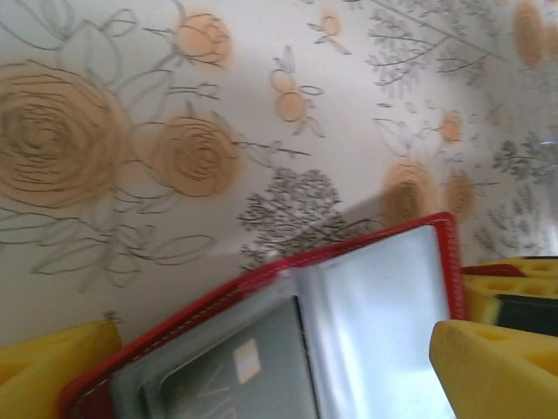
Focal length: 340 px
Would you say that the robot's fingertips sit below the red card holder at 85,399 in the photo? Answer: No
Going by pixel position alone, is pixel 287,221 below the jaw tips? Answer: No
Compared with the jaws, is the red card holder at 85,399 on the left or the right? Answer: Left
